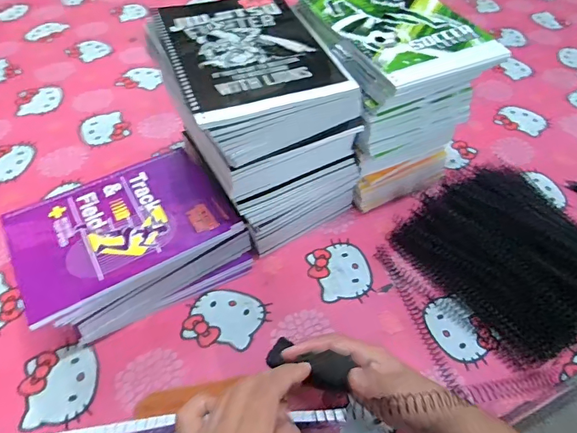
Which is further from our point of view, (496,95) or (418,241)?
(496,95)

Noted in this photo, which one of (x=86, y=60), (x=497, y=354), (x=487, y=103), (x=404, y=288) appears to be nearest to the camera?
(x=497, y=354)

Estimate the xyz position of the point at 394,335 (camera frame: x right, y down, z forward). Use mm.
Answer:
(120, 133, 471)

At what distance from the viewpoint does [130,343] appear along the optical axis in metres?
0.478

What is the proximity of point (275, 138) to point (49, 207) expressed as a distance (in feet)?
0.872

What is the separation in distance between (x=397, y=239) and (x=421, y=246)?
32 millimetres

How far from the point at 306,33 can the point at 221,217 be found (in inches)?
8.47

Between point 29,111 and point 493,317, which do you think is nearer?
point 493,317

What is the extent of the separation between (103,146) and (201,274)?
31.1 cm

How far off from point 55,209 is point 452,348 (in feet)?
1.500

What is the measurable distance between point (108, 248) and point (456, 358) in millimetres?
383

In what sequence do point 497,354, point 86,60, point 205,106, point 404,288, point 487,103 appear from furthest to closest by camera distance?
point 86,60
point 487,103
point 404,288
point 497,354
point 205,106

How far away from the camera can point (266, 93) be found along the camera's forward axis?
37.6 centimetres

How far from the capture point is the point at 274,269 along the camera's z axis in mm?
531

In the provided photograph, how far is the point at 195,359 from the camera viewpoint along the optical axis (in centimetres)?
45.9

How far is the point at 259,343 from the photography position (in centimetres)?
47.0

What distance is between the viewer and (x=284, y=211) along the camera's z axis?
50.3 cm

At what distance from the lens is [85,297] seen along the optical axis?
0.416 metres

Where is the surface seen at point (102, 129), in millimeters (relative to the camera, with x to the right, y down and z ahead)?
(-296, -140, 704)

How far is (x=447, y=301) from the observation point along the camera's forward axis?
1.589 ft

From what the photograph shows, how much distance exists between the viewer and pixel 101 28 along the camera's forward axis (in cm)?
91.6

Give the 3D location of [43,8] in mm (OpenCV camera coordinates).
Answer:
(-549, -469, 994)

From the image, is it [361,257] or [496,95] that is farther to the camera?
[496,95]
